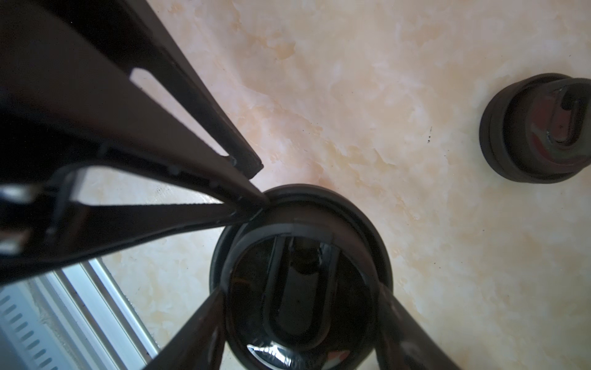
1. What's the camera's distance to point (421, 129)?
around 19.3 cm
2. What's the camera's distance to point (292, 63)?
around 19.0 cm
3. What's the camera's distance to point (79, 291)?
around 21.0 cm
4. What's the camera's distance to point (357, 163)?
around 19.6 cm
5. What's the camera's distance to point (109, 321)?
around 21.2 cm
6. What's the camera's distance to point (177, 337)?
around 6.8 cm
